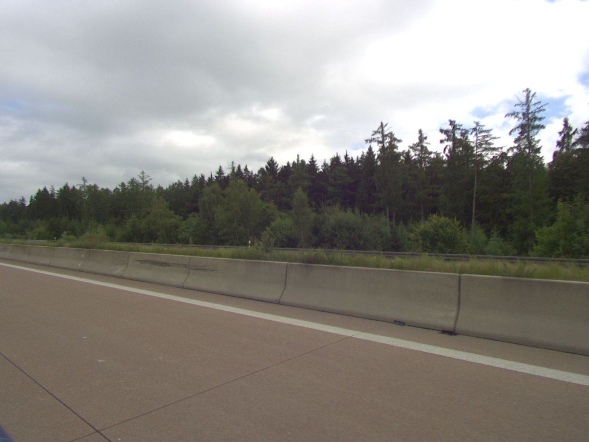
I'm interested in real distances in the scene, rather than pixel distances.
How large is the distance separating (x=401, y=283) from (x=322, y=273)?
1597 millimetres

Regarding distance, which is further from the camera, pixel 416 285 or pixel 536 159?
pixel 536 159

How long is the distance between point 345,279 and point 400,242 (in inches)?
1893

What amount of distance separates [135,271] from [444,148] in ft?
253

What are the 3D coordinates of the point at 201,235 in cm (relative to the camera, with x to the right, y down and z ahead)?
(-1542, 239, 6629)

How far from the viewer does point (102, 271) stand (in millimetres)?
13577

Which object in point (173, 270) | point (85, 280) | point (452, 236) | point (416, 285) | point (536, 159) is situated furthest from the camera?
point (536, 159)

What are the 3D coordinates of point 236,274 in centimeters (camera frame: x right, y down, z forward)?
(-132, 118, 906)

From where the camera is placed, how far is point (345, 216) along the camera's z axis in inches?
1889

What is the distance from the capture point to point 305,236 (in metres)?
54.7

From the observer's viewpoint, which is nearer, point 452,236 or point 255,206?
point 452,236

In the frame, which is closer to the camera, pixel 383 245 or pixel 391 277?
pixel 391 277

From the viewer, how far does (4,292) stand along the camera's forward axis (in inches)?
395

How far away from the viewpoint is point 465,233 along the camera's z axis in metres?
35.0

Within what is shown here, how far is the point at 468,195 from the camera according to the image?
7381cm

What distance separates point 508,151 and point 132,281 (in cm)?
7105

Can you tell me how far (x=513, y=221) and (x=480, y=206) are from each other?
6188 mm

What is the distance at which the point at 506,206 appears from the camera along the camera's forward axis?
7000cm

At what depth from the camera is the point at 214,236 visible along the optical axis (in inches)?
2586

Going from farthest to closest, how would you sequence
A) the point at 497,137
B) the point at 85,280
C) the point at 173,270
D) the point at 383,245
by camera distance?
the point at 497,137
the point at 383,245
the point at 85,280
the point at 173,270

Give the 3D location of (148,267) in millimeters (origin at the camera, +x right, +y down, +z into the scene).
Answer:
(-4304, 1327, 11794)

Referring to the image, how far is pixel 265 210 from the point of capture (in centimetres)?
6150

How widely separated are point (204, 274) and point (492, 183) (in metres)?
76.7
